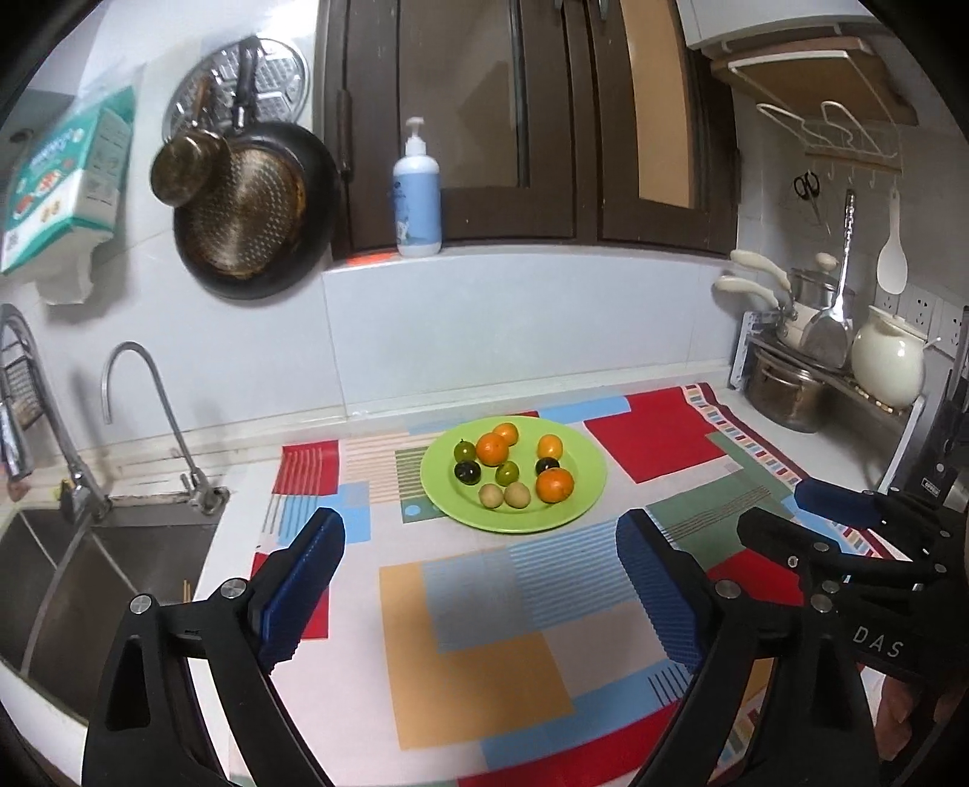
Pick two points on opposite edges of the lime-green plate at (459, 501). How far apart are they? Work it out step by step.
True size ≈ 21.4 cm
Edge pixels: (420, 475), (605, 475)
Size in the image = 605 - 420 = 185 px
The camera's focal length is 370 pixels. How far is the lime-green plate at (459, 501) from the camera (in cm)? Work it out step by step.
Depth = focal length · true size / size in the image = 370 · 21.4 / 185 = 42.8 cm
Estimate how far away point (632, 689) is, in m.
0.20
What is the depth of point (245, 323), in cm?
40.3
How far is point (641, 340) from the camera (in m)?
0.56
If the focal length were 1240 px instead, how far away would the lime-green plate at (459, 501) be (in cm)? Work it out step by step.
Depth = focal length · true size / size in the image = 1240 · 21.4 / 185 = 143.4 cm
